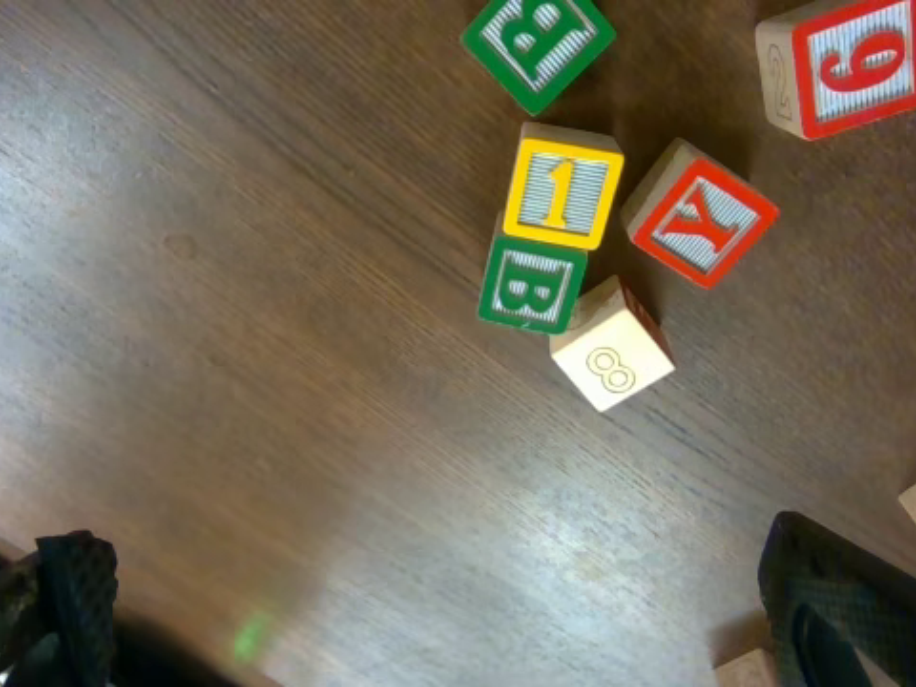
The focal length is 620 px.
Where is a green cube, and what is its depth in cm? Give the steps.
Location: (535, 270)
Edge pixels: (484, 276), (576, 294)
Size in pixels = √((576 - 484)² + (294 - 276)²) = 94 px
Actual size ≈ 3.0 cm
Distance = focal length × actual size / size in pixels = 620 × 3.0 / 94 = 19.8 cm
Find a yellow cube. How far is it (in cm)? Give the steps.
Location: (567, 161)
Edge pixels: (552, 242), (575, 130)
Size in pixels = √((575 - 552)² + (242 - 130)²) = 114 px
Actual size ≈ 3.4 cm
Distance = focal length × actual size / size in pixels = 620 × 3.4 / 114 = 18.5 cm
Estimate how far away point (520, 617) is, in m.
0.318
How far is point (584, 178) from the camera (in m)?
0.181
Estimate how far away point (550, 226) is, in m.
0.188
